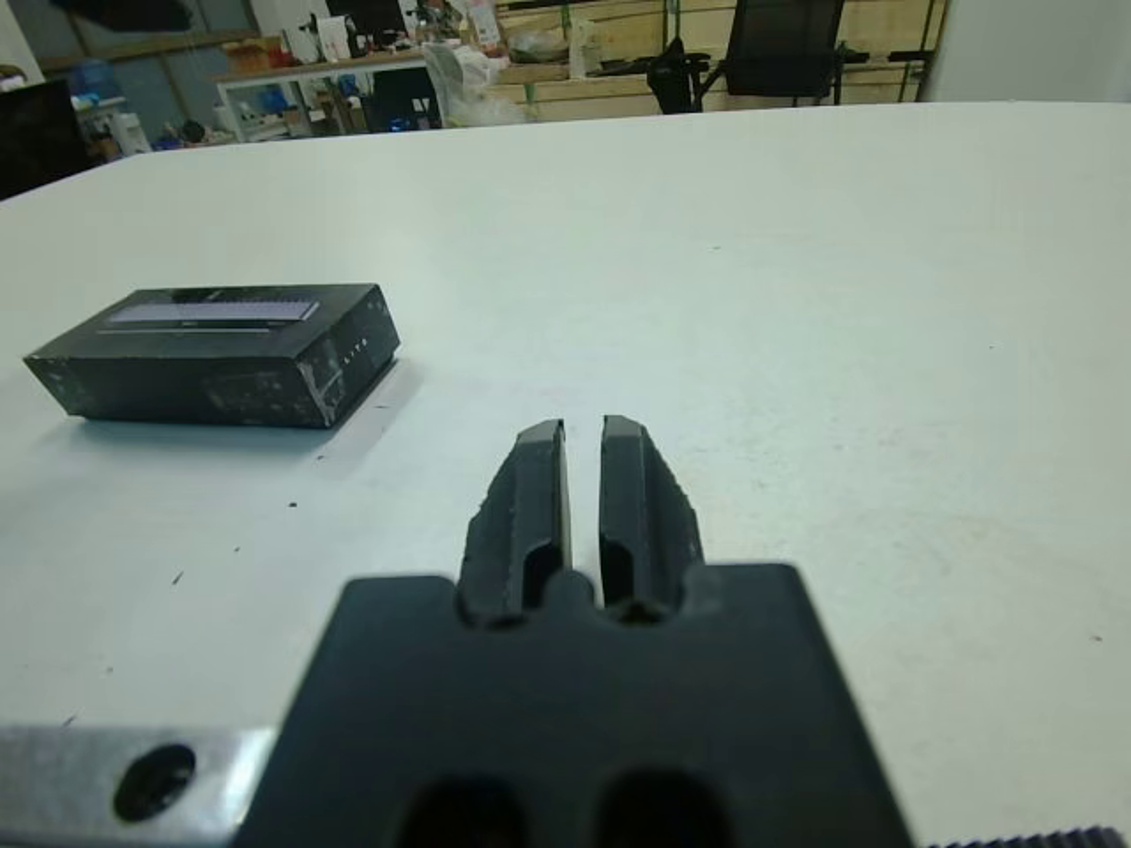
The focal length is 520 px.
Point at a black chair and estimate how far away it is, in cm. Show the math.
Position in the image: (778, 37)
Opposite edges: (657, 59), (849, 48)
Size in pixels = sqrt((849 - 657)^2 + (59 - 48)^2) = 192 px
True size ≈ 70.2 cm
Distance from the camera = focal length * true size / size in pixels = 520 * 70.2 / 192 = 190.1 cm
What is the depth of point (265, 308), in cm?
19.0
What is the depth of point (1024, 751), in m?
0.087
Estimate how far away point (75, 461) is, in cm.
17.4
